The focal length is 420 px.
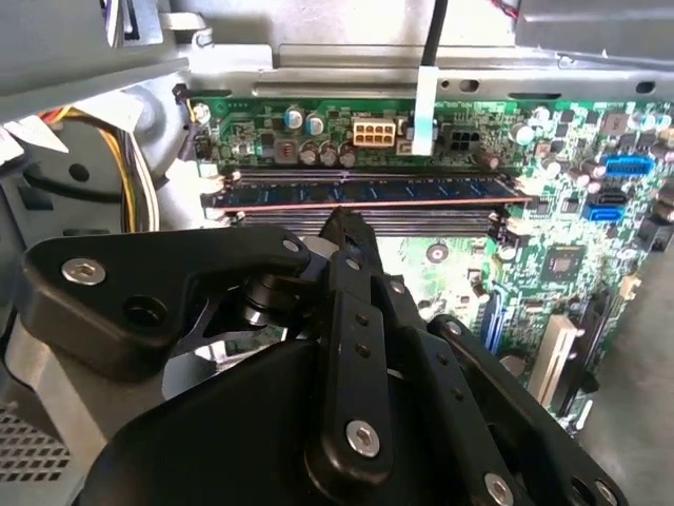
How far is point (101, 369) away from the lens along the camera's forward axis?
0.065 m

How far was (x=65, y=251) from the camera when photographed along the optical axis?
7.0cm

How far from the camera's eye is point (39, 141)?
104 millimetres

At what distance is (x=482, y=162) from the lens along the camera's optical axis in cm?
19.8

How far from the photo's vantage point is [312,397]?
0.073 meters

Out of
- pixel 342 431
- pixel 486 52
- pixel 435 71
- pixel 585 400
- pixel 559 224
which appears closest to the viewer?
pixel 342 431

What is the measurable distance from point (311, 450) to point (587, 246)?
0.223 meters

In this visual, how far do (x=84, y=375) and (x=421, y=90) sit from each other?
0.159m

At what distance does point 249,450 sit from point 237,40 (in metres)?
0.186

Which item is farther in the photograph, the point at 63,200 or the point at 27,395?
the point at 63,200

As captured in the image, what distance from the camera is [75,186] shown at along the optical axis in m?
0.219

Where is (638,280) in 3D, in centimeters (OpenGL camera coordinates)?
(17.3, -1.6, -23.5)

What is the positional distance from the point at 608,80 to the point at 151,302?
0.225 meters

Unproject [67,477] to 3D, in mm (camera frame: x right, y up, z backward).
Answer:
(-83, -70, -128)

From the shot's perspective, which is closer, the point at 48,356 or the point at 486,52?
the point at 48,356

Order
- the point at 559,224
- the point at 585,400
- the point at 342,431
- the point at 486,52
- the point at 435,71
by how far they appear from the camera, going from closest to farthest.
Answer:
the point at 342,431, the point at 435,71, the point at 486,52, the point at 559,224, the point at 585,400

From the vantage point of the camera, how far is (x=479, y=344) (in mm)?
115

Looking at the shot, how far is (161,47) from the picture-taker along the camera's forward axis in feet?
0.546

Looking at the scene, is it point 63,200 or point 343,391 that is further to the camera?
point 63,200

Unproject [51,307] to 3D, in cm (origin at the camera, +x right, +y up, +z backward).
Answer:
(-4.3, -0.8, -6.2)

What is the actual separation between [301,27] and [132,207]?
12.1 centimetres

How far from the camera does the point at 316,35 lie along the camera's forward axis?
0.192 meters

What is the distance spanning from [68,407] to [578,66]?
232 mm
